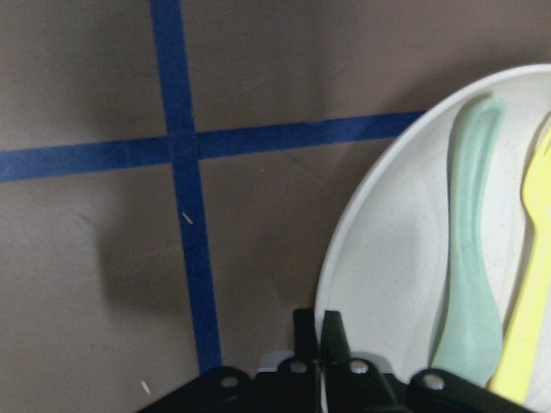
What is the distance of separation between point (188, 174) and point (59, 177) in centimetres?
4.4

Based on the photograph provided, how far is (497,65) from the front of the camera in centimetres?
18.4

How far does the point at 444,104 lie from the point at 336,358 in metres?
0.11

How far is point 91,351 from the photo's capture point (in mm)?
155

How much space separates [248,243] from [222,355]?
0.170 ft

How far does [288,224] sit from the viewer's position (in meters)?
0.17

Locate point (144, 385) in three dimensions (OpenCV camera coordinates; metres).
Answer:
(-0.056, 0.074, 0.165)

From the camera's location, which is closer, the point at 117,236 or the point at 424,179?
the point at 117,236

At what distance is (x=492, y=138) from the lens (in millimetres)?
178

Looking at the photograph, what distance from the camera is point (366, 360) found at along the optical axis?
4.69 inches

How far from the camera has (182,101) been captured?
0.14 metres

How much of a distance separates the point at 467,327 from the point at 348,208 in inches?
3.69

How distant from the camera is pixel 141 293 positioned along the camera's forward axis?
0.16m

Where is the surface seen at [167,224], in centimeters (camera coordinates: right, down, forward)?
(-4.3, 0.7, 15.3)

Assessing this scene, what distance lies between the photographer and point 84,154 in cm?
13.8

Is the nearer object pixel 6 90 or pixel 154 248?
pixel 6 90

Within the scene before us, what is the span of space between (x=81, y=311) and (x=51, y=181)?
0.05 m

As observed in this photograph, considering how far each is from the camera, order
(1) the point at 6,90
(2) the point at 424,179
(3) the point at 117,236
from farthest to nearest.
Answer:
(2) the point at 424,179, (3) the point at 117,236, (1) the point at 6,90

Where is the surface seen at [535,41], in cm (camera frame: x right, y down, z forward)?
(12.1, -7.8, 18.7)

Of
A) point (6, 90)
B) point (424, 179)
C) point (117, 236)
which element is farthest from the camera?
point (424, 179)

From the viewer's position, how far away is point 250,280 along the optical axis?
6.64 inches

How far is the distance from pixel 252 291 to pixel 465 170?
10.9 centimetres

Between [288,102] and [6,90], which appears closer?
[6,90]
